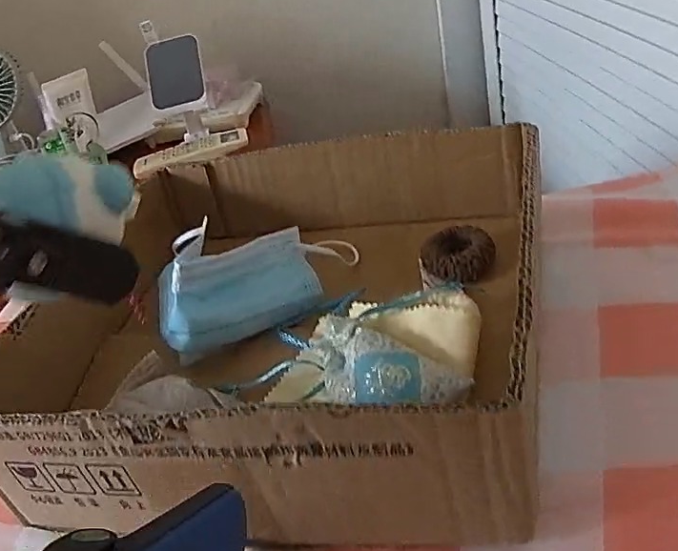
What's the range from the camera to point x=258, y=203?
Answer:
0.466 m.
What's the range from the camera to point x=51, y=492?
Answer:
0.283 m.
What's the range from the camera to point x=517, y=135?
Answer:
0.406 m.
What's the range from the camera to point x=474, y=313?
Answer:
0.306 m.
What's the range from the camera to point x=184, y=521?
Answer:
0.118 m.
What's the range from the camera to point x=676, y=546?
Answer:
0.224 m.
